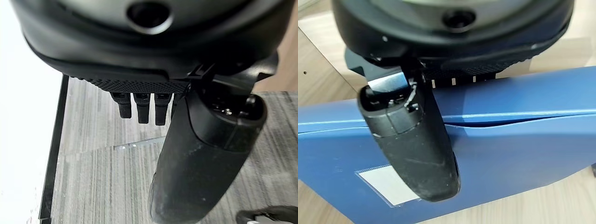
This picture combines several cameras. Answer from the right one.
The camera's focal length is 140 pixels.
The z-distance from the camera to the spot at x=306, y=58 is 28.1 centimeters.
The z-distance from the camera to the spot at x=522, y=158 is 13.1 centimeters.
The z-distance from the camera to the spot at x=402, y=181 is 14.0 centimeters.
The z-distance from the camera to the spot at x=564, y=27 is 5.0 centimeters.
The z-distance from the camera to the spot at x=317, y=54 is 30.1 centimeters.
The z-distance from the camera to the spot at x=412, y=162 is 6.9 centimeters.
